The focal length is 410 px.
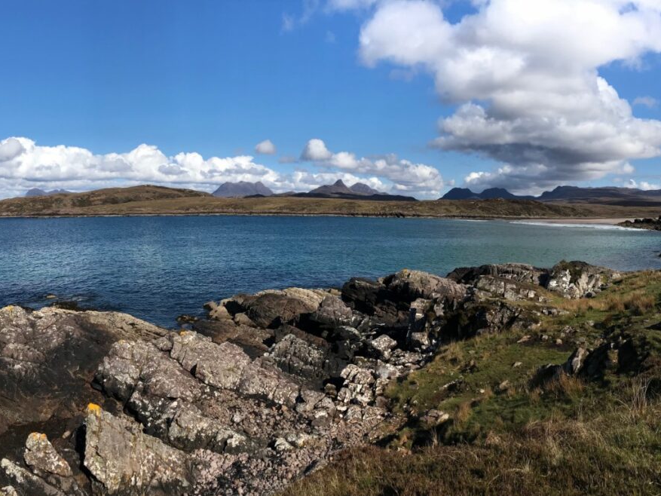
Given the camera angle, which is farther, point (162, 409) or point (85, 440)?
point (162, 409)

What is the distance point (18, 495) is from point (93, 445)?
2.58 meters

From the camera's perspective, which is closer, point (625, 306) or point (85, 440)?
point (85, 440)

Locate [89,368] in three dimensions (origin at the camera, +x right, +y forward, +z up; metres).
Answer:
(-12.84, 22.41, -6.48)

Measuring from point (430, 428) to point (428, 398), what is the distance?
4.28 m

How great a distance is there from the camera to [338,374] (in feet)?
89.0

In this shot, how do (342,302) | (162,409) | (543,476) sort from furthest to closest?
(342,302) > (162,409) > (543,476)

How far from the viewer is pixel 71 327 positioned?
80.0 feet

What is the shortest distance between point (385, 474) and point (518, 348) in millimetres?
15693

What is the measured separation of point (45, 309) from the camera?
2862cm

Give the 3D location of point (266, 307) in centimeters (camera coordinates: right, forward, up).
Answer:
(-641, 4167, -601)

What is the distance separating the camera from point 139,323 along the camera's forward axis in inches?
1275

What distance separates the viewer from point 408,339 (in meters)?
32.4

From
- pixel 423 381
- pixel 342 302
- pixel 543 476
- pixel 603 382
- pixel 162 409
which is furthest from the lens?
pixel 342 302

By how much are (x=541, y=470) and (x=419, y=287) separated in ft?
115

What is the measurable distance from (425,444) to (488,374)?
7.40 metres

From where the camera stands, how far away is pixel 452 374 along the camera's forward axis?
23.3m

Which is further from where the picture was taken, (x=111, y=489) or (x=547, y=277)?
(x=547, y=277)

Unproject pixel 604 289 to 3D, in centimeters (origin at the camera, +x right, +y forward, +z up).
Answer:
(2845, 4140, -430)

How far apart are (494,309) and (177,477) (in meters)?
22.2

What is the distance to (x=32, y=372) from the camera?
21281mm

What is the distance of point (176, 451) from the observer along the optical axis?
17.8m

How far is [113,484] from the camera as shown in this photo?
15880mm
